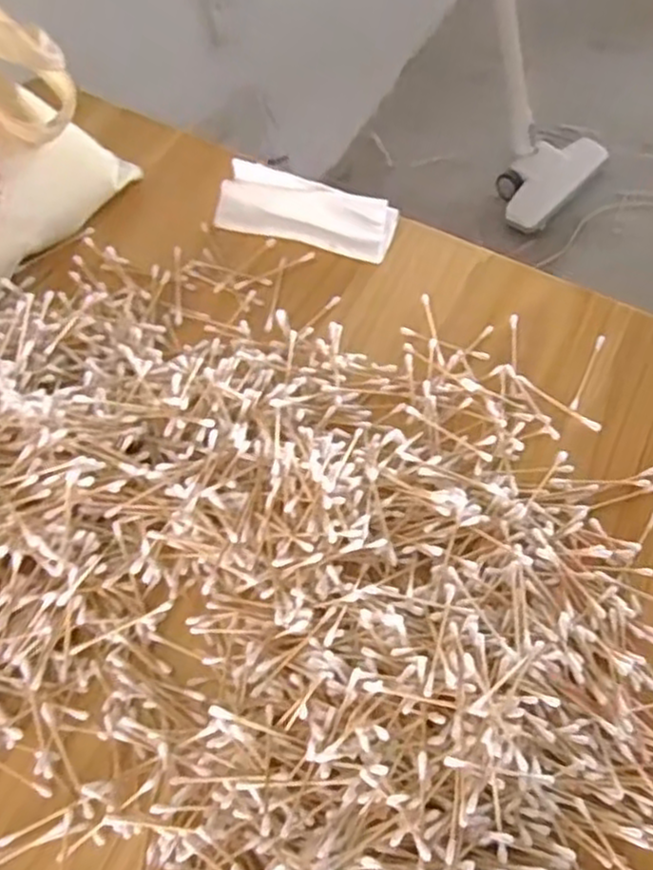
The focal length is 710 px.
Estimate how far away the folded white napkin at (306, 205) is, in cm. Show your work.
Edges: (219, 191), (395, 232)
True size ≈ 15.1 cm
Size in the image = √((395 − 219)² + (232 − 191)²) = 181 px
Depth = focal length × true size ÷ size in the image = 710 × 15.1 ÷ 181 = 59.2 cm
